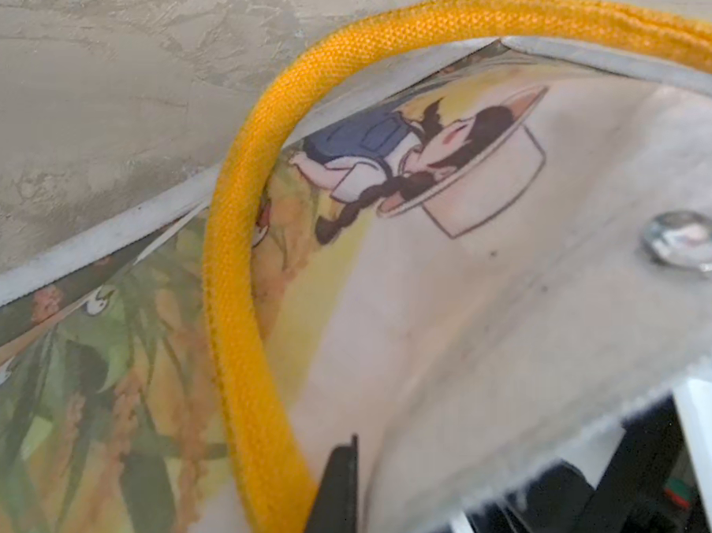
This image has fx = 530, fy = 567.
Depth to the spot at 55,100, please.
It's roughly 339mm from the lens.
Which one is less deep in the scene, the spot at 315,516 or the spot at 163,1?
Closer: the spot at 315,516
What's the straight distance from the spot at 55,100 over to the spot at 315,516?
Close to 345mm.
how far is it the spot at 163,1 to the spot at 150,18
It comes to 17mm.
